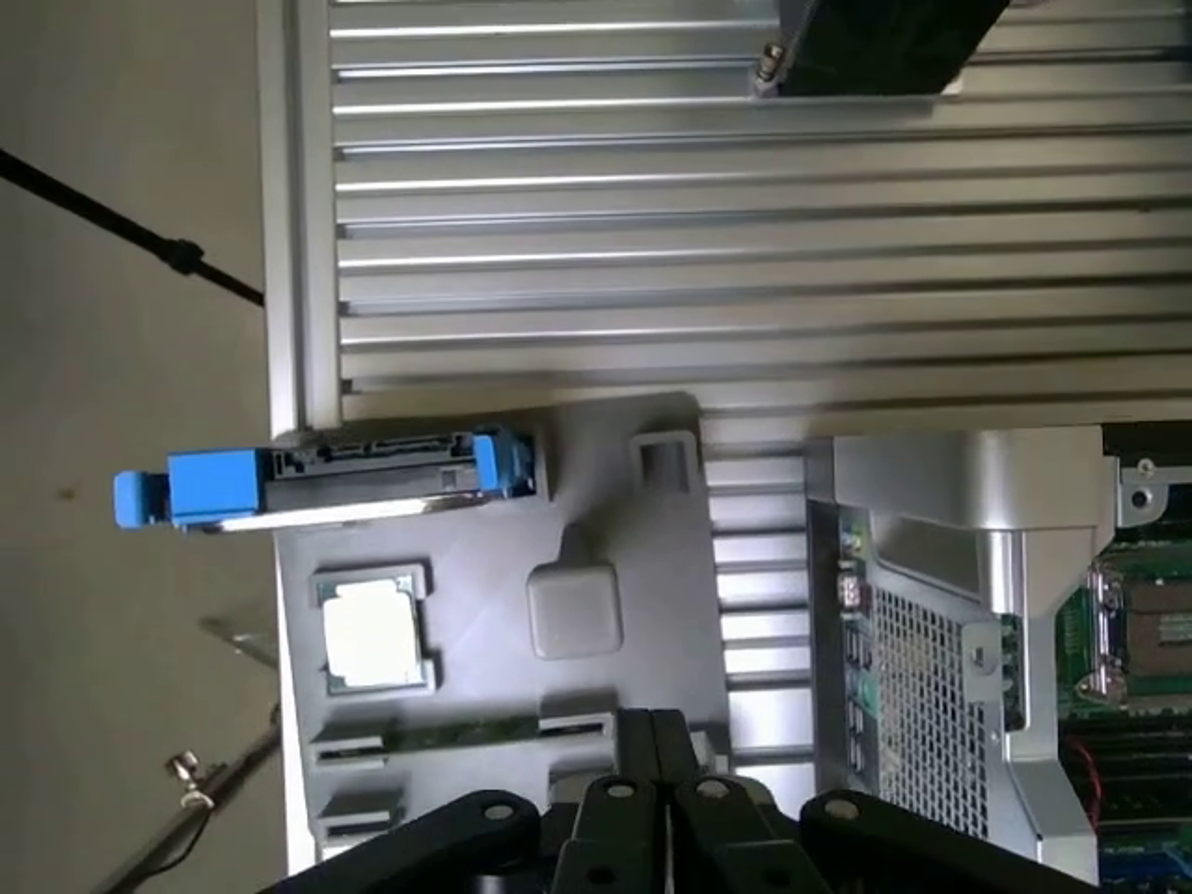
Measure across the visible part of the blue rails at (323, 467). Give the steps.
Real span ≈ 2.0 cm
Endpoints: (321, 442), (327, 509)
Apparent span = √((327 - 321)² + (509 - 442)²) = 67 px
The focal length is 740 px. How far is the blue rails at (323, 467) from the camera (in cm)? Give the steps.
Depth = focal length · real span / apparent span = 740 · 2.0 / 67 = 22.1 cm
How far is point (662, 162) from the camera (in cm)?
37.7
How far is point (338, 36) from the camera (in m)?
0.377
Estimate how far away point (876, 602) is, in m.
0.316
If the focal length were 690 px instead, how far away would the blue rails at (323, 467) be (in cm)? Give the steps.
Depth = focal length · real span / apparent span = 690 · 2.0 / 67 = 20.6 cm
